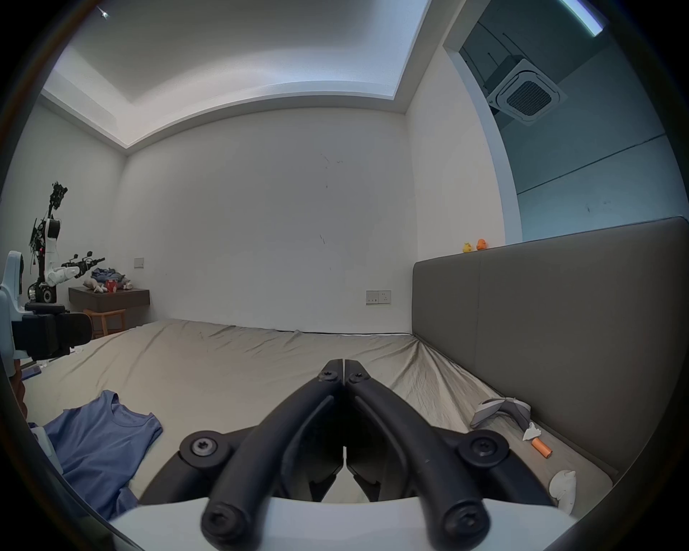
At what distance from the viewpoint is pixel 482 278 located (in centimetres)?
62.5

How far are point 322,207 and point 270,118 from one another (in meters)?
0.994

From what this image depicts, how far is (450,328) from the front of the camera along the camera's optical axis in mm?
833

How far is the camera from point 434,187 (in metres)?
1.090

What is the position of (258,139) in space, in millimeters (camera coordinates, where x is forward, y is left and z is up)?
(1330, 704, 1122)

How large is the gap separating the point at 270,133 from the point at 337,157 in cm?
61.8

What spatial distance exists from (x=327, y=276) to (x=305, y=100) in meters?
1.477

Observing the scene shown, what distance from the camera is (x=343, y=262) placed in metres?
1.376

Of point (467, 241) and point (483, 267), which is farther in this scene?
point (467, 241)

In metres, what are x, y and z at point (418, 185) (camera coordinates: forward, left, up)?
(1.324, -0.534, 0.654)

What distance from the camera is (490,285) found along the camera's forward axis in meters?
0.578

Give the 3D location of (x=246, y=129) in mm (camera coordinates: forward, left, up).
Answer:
(1320, 841, 1253)

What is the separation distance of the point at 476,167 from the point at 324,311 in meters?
1.216

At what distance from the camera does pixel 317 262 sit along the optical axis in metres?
1.368

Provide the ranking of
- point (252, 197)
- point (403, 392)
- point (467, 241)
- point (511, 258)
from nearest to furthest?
1. point (511, 258)
2. point (403, 392)
3. point (467, 241)
4. point (252, 197)

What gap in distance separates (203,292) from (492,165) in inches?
74.67

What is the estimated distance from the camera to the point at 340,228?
137.4cm

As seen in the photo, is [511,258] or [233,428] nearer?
[233,428]

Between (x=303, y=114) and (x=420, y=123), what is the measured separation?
3.133 feet

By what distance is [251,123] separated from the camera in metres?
1.321

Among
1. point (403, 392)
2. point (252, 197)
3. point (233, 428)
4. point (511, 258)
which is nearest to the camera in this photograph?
point (233, 428)

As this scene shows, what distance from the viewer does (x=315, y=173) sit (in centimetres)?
136.2

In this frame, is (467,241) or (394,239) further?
(394,239)
